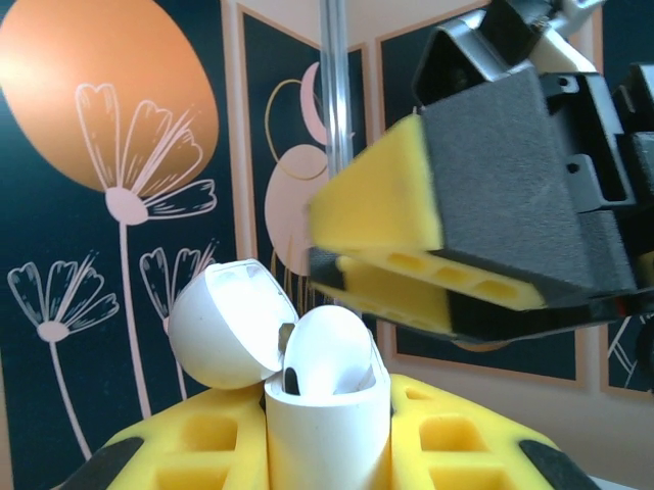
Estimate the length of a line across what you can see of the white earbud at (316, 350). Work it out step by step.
True span: about 1.5 cm
Endpoints: (286, 349), (372, 353)
Apparent span = sqrt((372 - 286)^2 + (353 - 349)^2) = 86 px
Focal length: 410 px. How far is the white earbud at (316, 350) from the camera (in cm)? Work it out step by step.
Distance from the camera = focal length * true span / apparent span = 410 * 1.5 / 86 = 7.2 cm
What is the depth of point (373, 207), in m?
0.100
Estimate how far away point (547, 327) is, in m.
0.136
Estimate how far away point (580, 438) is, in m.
0.620
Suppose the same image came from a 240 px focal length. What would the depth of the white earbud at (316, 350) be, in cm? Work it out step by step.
Distance from the camera = focal length * true span / apparent span = 240 * 1.5 / 86 = 4.2 cm
